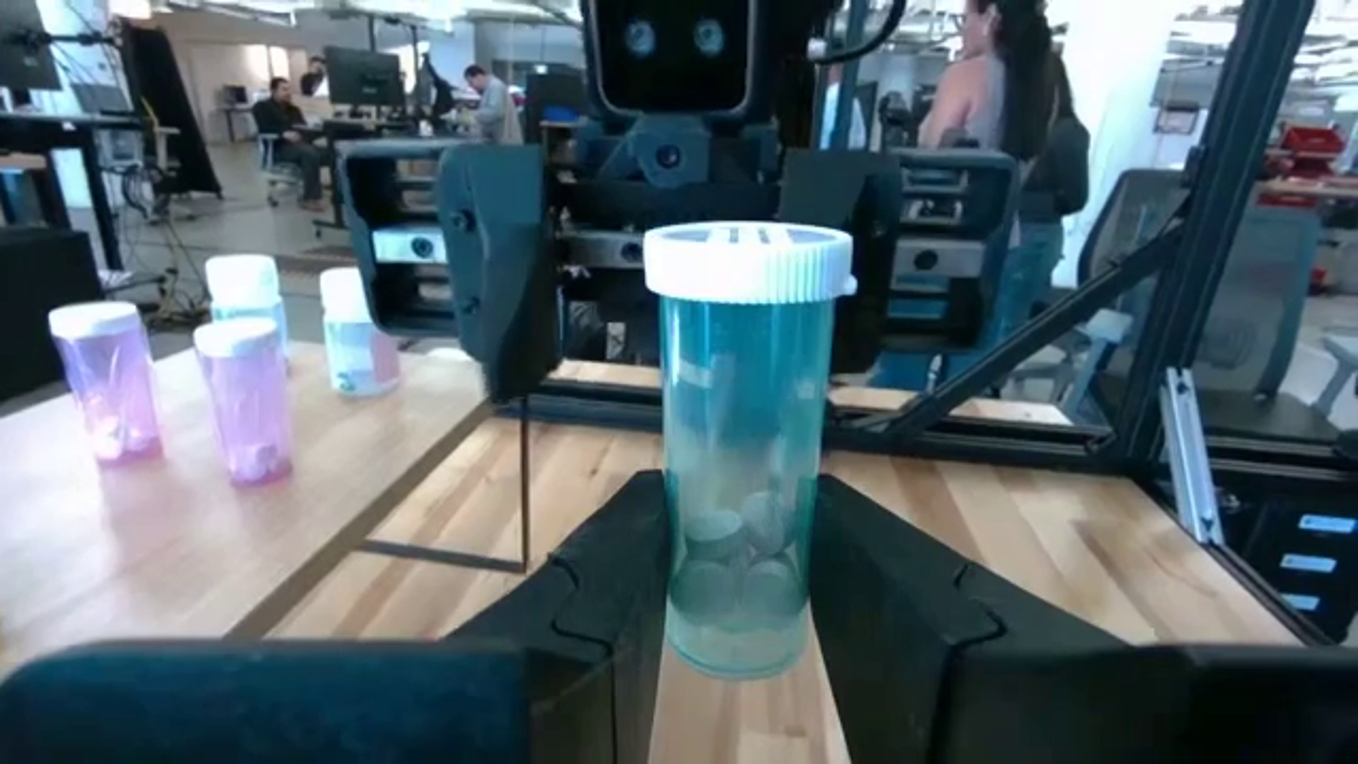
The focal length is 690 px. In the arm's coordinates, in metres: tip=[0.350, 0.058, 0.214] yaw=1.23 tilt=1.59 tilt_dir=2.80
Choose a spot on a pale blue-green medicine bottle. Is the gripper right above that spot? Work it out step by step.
Pale blue-green medicine bottle: pixel (737, 457)
Where the gripper would land: below the picture
Gap right in the picture ≈ -0.004 m
Gap up in the picture ≈ -0.016 m, ignoring height (the point only appears above the landing spot because of the viewpoint)
Picture right, in the arm's axes = (cos(yaw), sin(yaw)) = (cos(1.23), sin(1.23)) = (0.334, 0.942)
Picture up, in the arm's axes = (-sin(yaw), cos(yaw)) = (-0.942, 0.334)
Move = gap right × picture right + gap up × picture up = -0.004 × (0.334, 0.942) + (-0.016) × (-0.942, 0.334) = (0.014, -0.009) m
Target = tip + move = (0.350, 0.058) + (0.014, -0.009) = (0.364, 0.049) m
Length of the move = √(0.014² + (-0.009)²) = 0.017 m
Lined up (within 0.02 m)? 0.017 < 0.02, so yes
